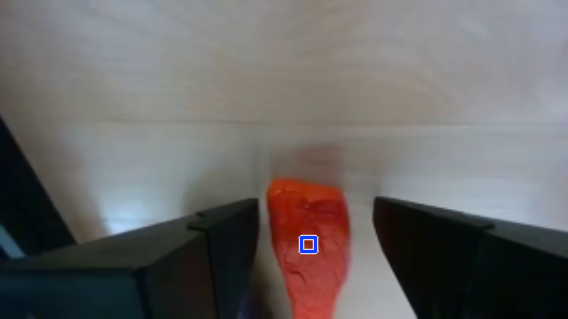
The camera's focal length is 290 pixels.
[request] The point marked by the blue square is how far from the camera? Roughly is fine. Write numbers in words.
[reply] ten centimetres
